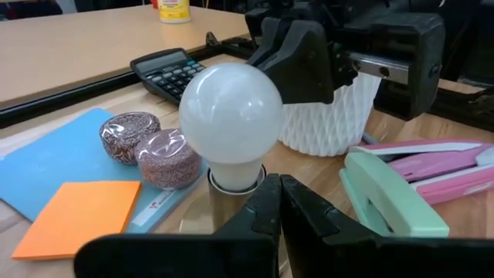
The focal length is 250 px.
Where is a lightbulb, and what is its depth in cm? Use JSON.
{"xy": [230, 108], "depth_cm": 10.1}
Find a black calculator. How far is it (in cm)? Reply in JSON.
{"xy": [165, 69], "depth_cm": 45.4}
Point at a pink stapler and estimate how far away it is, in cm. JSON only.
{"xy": [448, 173], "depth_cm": 25.0}
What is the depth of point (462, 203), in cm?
25.0
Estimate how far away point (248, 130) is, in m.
0.103
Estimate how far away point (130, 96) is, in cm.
42.9
